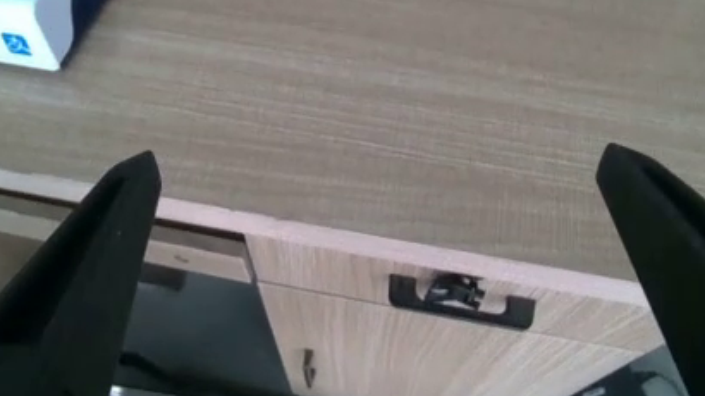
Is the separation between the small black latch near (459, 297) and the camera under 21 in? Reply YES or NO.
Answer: YES
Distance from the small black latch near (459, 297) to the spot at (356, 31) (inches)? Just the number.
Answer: 8.4
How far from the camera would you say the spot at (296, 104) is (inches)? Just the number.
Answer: 15.4
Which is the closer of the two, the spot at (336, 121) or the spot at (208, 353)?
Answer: spot at (336, 121)
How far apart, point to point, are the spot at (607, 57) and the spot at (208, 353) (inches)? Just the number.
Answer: 30.2
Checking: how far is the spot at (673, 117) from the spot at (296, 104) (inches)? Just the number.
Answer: 10.7
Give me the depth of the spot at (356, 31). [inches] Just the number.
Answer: 17.0
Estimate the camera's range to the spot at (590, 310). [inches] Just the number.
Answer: 16.8
